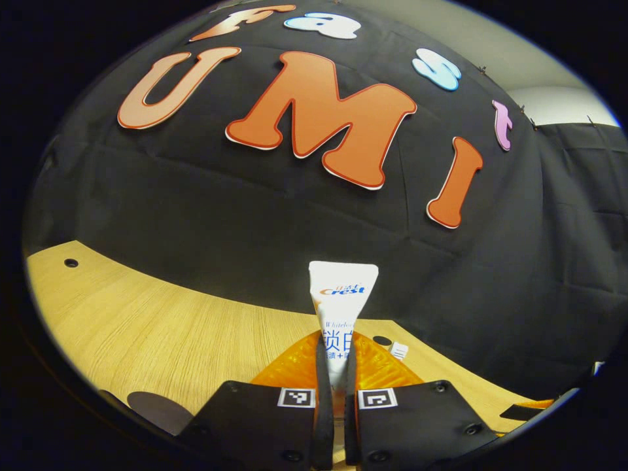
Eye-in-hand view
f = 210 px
Query: i need the depth for the point at column 322, row 153
1. 0.42 m
2. 0.09 m
3. 0.19 m
4. 0.04 m
Result: 1.
Query: Am I right that the point at column 263, row 271 is closer to the camera than the point at column 377, row 374, or not?
1. No
2. Yes
Result: 1.
Query: The point at column 511, row 243: less than 1 m from camera?
1. No
2. Yes
Result: 2.
Query: please estimate depth for the point at column 173, row 263
1. 0.09 m
2. 0.42 m
3. 0.20 m
4. 0.91 m
Result: 2.
Query: How far away does the point at column 447, row 159 sit from the point where this was shot?
1. 1.56 m
2. 0.47 m
3. 2.84 m
4. 0.85 m
Result: 2.
